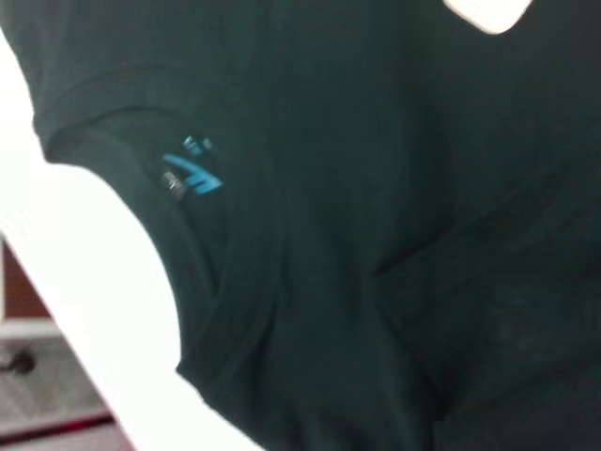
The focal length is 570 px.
Q: How much distance lies between the point at (x=72, y=432) and the floor located at (x=38, y=396), point to point? [metres] Answer in a sentence.
A: It's about 0.9 m.
Q: Looking at this photo, what's the depth of the point at (x=53, y=392)? [metres] Answer in a sentence.
A: The camera is 1.4 m from the point at (x=53, y=392).
Q: So how far away from us is the floor located at (x=38, y=396) in this picture? [metres] Answer in a sentence.
A: Its depth is about 1.4 m.
Q: the point at (x=12, y=431) further than 1 m from cam
A: nope
Q: the depth at the point at (x=72, y=432)? [metres] Tell me briefly.
A: 0.6 m from the camera.
Q: distance from the point at (x=4, y=389) to the point at (x=65, y=379)? [metres] Answer in a sentence.
A: They're about 0.2 m apart.
Q: How far does the camera sit from the point at (x=4, y=389)? [metres] Tell me briefly.
A: About 1.5 m.
